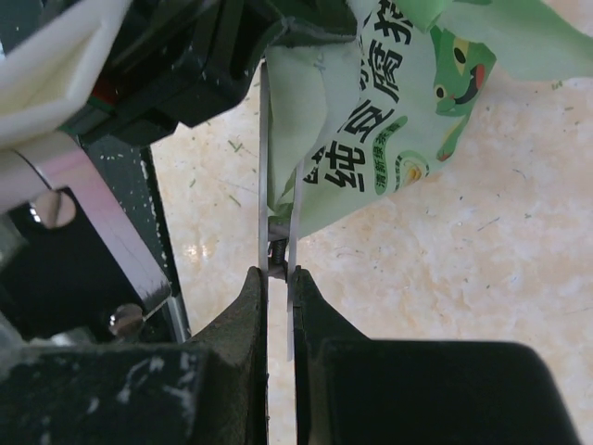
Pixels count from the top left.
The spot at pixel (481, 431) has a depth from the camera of 0.03 m.
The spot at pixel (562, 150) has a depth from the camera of 0.34 m.
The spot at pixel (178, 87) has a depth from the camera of 0.08 m.
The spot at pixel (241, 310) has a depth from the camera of 0.10 m.
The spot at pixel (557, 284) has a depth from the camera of 0.37 m.
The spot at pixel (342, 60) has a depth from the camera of 0.14 m.
